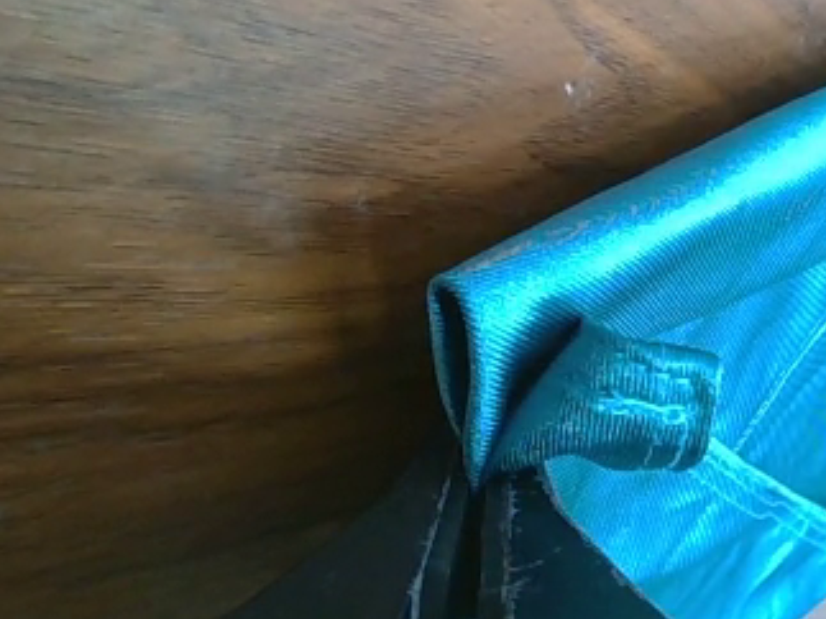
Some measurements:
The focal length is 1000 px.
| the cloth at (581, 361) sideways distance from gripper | Right: 1.4 cm. |
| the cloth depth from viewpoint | 12.8 cm. |
